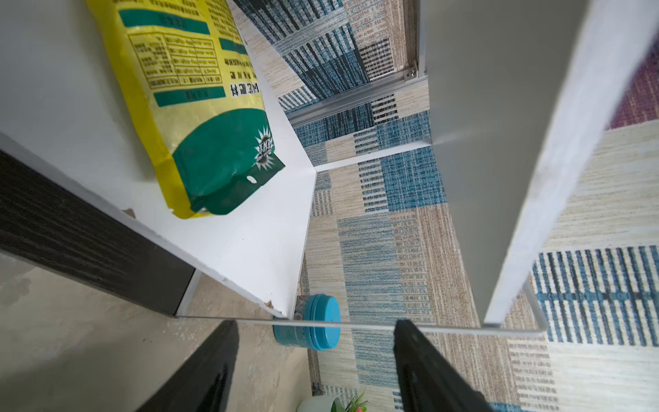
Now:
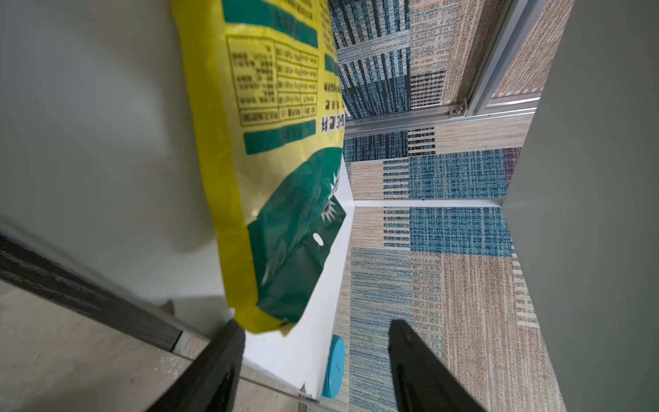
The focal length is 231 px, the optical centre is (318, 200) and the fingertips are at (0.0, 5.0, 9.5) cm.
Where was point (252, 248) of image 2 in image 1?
[178, 169]
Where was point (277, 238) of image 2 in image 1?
[200, 165]
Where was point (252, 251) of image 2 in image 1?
[178, 170]
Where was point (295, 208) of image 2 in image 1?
[215, 148]
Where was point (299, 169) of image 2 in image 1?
[212, 121]
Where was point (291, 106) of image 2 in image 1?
[191, 75]
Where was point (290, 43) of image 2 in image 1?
[179, 33]
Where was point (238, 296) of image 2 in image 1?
[174, 202]
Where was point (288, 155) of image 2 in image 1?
[197, 109]
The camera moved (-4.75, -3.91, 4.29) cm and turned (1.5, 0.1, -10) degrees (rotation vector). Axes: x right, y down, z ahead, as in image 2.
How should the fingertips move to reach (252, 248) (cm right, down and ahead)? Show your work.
Match in image 1: (178, 169)
Lens distortion: small
Without the rotation = (178, 169) rotated by (-1.5, -0.1, 10) degrees = (185, 151)
Disparity in y = 151 - 248 = -97 px
Pixels from centre = 151 - 200 = -49 px
Depth = (focal length * move down - pixels from centre * move ahead) / disparity = (231 * (-3.91) - (-49) * 4.29) / (-97) = (-903.21 - (-210.21)) / (-97) = -693 / (-97) = 7.1 cm
Right of the camera = (x - centre x) * depth / focal length = (252 - 318) * 7.1 / 231 = -2.0 cm
Down from the camera = (y - centre y) * depth / focal length = (248 - 200) * 7.1 / 231 = 1.5 cm
Offset = (right, down, depth) - fingertips = (-2.0, 1.5, 7.1) - (0.0, 5.0, 9.5) = (-2.0, -3.5, -2.4) cm
Between the fingers? no
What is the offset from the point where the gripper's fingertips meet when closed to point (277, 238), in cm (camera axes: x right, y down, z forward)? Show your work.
Match in image 1: (200, 165)
Lens distortion: small
Without the rotation = (200, 165) rotated by (-1.5, -0.1, 10) degrees = (207, 151)
Disparity in y = 151 - 238 = -87 px
Pixels from centre = 151 - 200 = -49 px
Depth = (focal length * move down - pixels from centre * move ahead) / disparity = (231 * (-3.91) - (-49) * 4.29) / (-87) = (-903.21 - (-210.21)) / (-87) = -693 / (-87) = 8.0 cm
Right of the camera = (x - centre x) * depth / focal length = (277 - 318) * 8.0 / 231 = -1.4 cm
Down from the camera = (y - centre y) * depth / focal length = (238 - 200) * 8.0 / 231 = 1.3 cm
Offset = (right, down, depth) - fingertips = (-1.4, 1.3, 8.0) - (0.0, 5.0, 9.5) = (-1.4, -3.7, -1.5) cm
Between the fingers? no
